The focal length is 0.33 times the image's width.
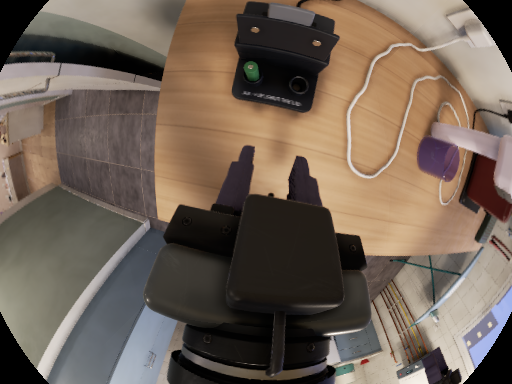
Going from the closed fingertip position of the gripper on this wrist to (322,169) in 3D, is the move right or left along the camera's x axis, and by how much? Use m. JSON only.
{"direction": "right", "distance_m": 0.087}

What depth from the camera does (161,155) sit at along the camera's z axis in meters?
0.251

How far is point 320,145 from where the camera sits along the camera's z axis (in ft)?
0.765

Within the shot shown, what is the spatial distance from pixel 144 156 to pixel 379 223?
152.1 centimetres

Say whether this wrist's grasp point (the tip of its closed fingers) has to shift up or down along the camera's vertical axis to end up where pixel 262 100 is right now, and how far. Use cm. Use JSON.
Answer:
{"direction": "up", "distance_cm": 9.2}

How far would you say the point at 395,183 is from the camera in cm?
24.6

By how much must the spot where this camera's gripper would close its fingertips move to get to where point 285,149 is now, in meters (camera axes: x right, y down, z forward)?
(0.027, -0.035, 0.084)

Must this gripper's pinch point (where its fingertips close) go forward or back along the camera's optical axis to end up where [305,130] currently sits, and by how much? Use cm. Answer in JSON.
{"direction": "forward", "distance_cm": 7.1}

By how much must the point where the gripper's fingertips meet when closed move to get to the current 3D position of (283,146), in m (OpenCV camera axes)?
(0.024, -0.039, 0.083)

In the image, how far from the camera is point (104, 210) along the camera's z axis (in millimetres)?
1303

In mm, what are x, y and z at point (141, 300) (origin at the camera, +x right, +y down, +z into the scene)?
(-758, 719, 784)

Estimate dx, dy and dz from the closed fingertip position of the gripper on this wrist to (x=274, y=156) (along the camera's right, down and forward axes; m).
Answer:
(0.012, -0.025, 0.089)

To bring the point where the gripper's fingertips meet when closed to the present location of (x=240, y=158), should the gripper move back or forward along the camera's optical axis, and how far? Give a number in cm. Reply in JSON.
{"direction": "back", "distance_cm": 2.7}

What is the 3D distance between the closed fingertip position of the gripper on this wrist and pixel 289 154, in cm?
9.7

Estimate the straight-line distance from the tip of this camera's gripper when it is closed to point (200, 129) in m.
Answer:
0.142

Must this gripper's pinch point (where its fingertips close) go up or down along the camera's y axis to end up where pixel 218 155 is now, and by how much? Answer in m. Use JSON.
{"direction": "up", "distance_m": 0.028}

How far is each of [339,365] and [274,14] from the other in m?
2.798

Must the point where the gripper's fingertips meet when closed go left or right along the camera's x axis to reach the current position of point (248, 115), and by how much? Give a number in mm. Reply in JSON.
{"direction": "left", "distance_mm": 26}

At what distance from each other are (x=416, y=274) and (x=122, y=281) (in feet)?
10.108

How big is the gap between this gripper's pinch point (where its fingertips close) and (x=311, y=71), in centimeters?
13.3
